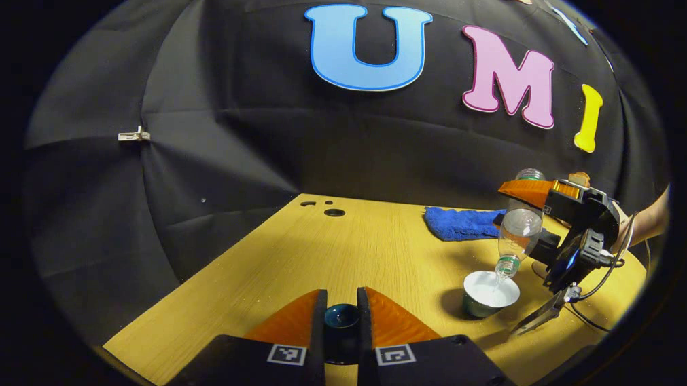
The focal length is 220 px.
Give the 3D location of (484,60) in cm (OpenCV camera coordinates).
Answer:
(37.4, -39.5, 37.7)

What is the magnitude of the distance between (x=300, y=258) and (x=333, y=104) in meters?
0.420

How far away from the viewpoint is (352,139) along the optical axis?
1.833 feet

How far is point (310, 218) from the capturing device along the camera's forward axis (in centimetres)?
52.7

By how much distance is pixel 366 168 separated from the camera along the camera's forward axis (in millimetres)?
600

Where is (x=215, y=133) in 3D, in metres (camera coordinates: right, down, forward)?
(-0.378, -0.200, 0.545)

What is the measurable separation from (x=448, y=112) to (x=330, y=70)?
32.3 centimetres

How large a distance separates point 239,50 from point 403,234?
28.05 inches

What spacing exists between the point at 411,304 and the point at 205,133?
0.675 metres

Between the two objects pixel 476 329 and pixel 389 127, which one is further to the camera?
pixel 389 127

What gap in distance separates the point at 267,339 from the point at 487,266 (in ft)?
1.292

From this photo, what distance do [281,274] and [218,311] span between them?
0.118m

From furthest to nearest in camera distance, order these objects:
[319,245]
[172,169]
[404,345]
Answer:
[172,169]
[319,245]
[404,345]

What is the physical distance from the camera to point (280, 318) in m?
0.098

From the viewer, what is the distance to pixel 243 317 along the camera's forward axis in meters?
0.191

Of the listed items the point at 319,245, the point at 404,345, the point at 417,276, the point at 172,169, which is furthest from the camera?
the point at 172,169

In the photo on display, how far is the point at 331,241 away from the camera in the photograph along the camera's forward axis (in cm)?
41.4

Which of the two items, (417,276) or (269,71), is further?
(269,71)

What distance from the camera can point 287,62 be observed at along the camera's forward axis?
460 millimetres

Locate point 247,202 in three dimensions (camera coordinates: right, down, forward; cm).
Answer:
(-31.1, 3.5, 65.2)

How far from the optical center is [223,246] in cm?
63.0

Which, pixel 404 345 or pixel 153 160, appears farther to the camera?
pixel 153 160

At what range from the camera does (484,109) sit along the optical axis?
0.448m
